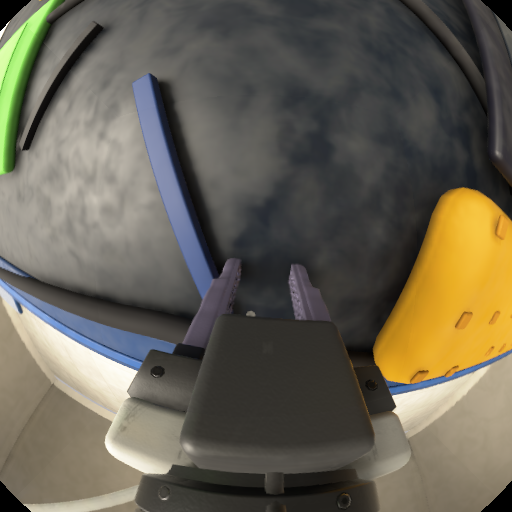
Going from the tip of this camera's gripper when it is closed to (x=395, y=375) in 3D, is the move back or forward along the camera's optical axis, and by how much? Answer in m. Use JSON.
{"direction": "back", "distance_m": 0.033}

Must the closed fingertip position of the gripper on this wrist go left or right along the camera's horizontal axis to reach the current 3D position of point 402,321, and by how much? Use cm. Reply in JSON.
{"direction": "right", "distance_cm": 11.6}

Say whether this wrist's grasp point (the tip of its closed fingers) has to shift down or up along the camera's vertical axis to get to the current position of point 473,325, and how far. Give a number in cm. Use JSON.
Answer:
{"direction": "down", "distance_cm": 4.9}

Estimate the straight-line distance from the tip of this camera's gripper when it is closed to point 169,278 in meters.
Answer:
0.09

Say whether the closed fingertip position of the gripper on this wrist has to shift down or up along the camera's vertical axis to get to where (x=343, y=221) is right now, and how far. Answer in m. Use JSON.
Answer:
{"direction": "up", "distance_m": 0.039}

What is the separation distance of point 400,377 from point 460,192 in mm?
165

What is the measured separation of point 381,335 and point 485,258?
0.396 feet

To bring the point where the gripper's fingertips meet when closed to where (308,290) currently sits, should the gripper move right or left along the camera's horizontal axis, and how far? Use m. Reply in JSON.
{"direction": "right", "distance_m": 0.025}

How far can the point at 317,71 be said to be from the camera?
104mm

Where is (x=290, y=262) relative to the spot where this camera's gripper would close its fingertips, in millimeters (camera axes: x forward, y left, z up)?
(-4, -20, 7)

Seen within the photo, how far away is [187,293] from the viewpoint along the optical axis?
181 millimetres

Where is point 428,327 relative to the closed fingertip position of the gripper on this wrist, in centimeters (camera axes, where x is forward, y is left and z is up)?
(-5.5, -12.7, -4.4)

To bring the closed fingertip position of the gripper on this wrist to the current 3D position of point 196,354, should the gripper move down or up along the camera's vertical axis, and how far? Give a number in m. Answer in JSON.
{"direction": "down", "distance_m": 0.025}

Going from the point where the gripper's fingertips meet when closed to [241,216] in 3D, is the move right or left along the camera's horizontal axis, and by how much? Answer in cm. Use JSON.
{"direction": "left", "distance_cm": 1.9}

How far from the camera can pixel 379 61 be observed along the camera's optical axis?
9.2 cm

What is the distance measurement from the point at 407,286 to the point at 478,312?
0.08 metres

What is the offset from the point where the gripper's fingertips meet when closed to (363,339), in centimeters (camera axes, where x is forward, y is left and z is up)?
(2.8, -11.3, -8.2)

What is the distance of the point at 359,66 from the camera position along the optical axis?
9.7 centimetres

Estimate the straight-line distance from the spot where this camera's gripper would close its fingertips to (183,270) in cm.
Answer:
7.1

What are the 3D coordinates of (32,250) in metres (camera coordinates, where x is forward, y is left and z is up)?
(0.178, 0.339, 0.008)
